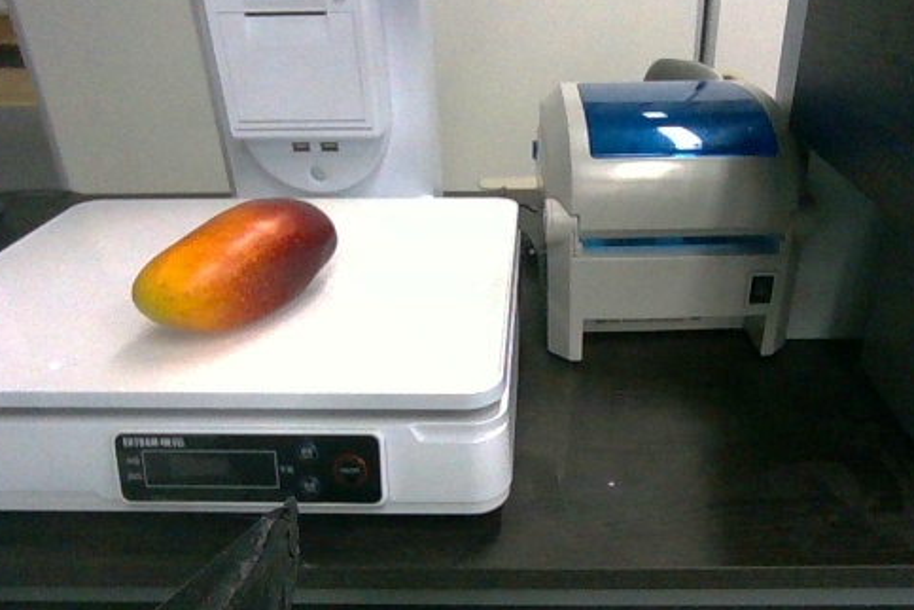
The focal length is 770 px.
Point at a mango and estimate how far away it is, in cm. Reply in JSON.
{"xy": [254, 258], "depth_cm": 39.8}
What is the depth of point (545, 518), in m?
0.416
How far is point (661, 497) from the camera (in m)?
0.431
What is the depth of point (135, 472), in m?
0.373
